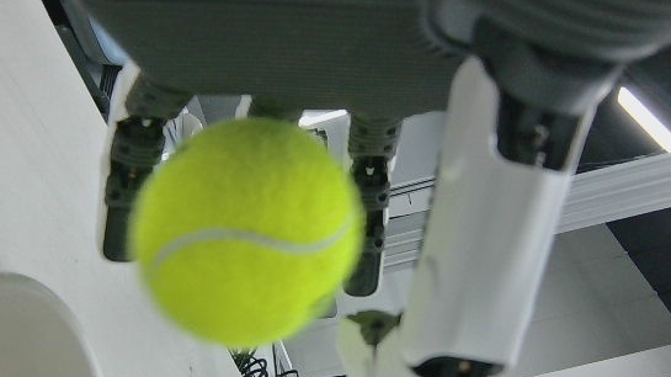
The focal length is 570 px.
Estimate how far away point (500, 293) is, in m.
0.09
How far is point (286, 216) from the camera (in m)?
0.12
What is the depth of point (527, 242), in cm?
8.0
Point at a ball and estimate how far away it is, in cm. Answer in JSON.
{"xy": [245, 231], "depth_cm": 11.8}
